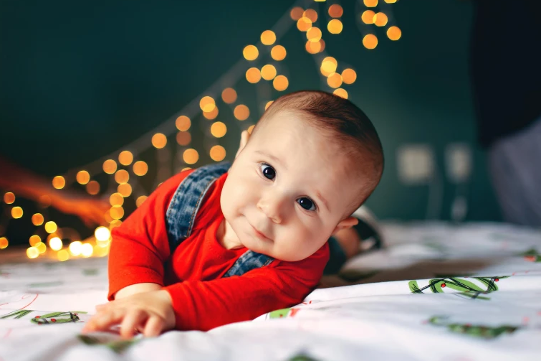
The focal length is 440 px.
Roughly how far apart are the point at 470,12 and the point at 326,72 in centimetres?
92

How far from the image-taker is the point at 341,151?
706mm

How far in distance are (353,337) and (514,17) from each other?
1.89m

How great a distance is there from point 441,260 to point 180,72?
5.08 ft

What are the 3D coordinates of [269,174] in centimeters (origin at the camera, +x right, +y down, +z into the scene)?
(0, -1, 71)

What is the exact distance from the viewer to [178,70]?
2169 millimetres

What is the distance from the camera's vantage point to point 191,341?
0.52 meters

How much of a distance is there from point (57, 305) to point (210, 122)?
1543 mm

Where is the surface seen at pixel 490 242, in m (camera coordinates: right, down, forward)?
(0.74, 0.21, 1.48)

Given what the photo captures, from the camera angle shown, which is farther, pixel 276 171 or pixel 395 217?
pixel 395 217

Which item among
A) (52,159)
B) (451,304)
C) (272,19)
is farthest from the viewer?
(272,19)

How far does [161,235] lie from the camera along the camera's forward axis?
80 cm

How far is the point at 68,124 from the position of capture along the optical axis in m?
1.96

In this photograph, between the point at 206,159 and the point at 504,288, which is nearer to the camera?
the point at 504,288

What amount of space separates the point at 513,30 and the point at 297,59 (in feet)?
3.30

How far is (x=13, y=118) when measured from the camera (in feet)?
6.12

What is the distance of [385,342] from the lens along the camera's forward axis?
1.62ft

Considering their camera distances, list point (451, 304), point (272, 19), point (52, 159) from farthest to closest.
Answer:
1. point (272, 19)
2. point (52, 159)
3. point (451, 304)

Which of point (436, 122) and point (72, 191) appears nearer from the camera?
point (72, 191)

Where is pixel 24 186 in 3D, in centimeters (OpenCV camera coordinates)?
(-100, 2, 178)

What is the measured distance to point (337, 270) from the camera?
1138 mm

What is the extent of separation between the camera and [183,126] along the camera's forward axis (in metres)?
2.17

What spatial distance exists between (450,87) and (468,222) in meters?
0.77
